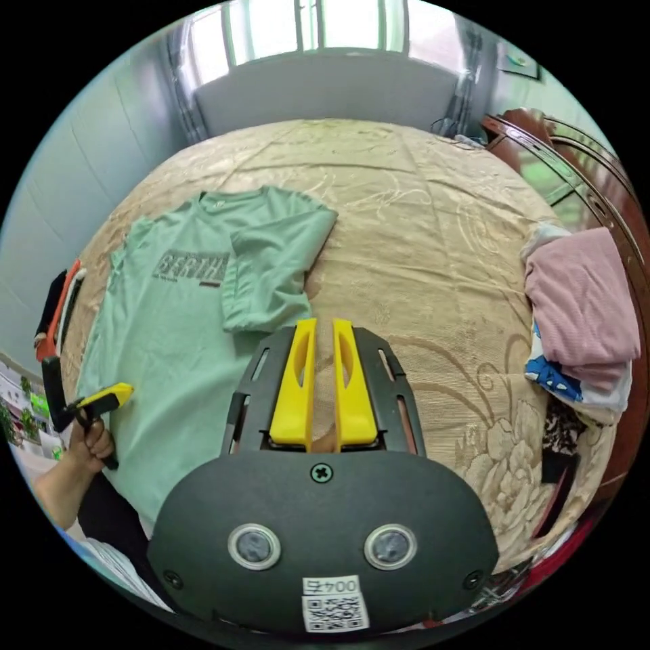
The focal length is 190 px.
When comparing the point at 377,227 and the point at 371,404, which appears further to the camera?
the point at 377,227

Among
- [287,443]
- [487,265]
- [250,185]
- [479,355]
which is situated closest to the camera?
[287,443]

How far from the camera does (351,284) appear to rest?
0.248 m

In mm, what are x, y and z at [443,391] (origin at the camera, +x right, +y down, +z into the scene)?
(138, 72, 192)

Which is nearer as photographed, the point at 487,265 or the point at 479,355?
the point at 479,355

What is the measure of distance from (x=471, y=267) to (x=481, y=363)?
0.170m

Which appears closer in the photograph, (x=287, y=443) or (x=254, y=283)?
(x=287, y=443)

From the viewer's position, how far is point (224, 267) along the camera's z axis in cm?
27.1

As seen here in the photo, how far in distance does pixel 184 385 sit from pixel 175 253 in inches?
10.62

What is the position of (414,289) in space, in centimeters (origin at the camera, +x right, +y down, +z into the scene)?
(12.1, -5.7, 24.3)

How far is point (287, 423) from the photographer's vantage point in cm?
6.4

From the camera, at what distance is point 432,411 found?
18.4 cm

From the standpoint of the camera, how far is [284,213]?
306mm

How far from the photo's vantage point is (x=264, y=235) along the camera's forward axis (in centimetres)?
26.7

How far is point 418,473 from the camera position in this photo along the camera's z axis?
4.2cm

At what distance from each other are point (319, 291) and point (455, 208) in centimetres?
38.3

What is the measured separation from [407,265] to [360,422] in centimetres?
25.8

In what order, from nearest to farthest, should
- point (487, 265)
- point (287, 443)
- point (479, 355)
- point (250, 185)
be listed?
point (287, 443), point (479, 355), point (487, 265), point (250, 185)

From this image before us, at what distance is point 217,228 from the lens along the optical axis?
307mm

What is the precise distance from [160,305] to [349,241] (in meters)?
0.337

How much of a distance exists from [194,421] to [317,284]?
0.236m

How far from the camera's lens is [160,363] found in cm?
21.2

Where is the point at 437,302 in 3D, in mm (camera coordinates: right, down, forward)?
(153, -39, 235)
